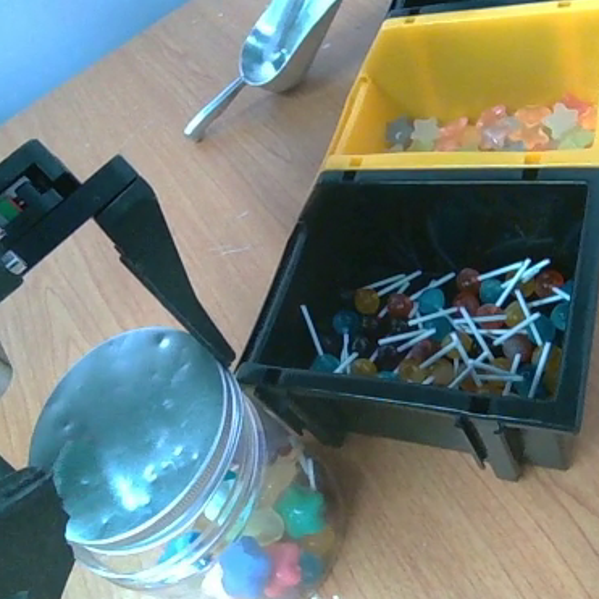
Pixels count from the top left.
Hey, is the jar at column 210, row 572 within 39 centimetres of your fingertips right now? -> Yes.
